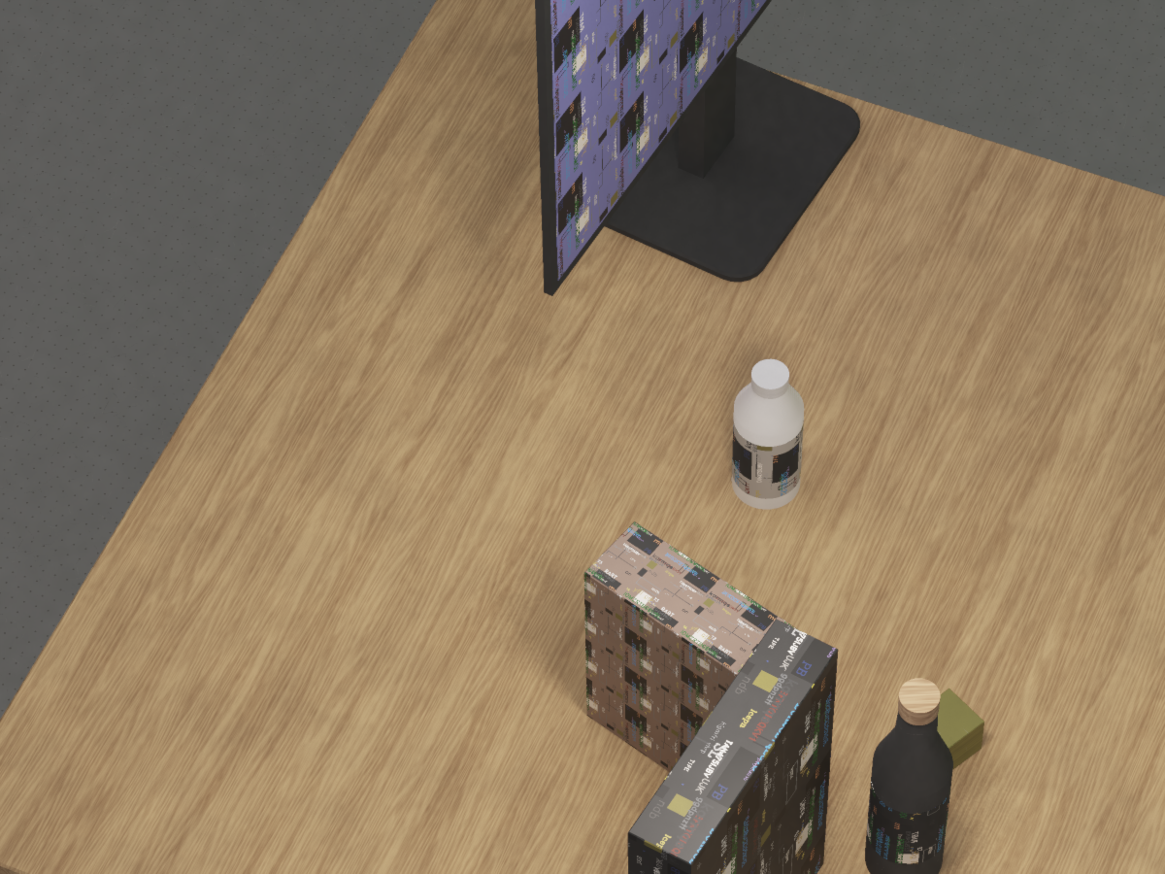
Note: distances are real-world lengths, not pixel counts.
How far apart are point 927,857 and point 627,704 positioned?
262 millimetres

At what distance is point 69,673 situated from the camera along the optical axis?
3345 millimetres

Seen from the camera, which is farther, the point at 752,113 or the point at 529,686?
the point at 752,113

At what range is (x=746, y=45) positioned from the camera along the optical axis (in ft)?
16.264

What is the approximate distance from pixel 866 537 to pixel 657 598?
1.078 feet

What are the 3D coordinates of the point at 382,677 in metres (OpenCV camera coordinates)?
(-0.159, 0.191, 3.340)

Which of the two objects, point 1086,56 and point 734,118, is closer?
point 734,118

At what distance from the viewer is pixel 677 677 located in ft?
10.388

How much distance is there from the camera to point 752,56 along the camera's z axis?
4.946 meters

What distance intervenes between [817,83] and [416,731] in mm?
1784

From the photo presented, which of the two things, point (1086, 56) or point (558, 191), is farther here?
point (1086, 56)

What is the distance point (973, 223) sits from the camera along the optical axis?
11.830ft

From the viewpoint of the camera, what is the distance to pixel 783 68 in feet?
16.192

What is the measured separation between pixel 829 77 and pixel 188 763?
186.6 centimetres

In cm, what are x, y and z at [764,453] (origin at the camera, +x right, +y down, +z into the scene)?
(14.6, 1.4, 337.0)

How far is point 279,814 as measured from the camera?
326.6 cm

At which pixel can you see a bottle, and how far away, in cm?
[910,789], 310.4 cm

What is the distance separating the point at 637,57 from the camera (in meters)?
3.319
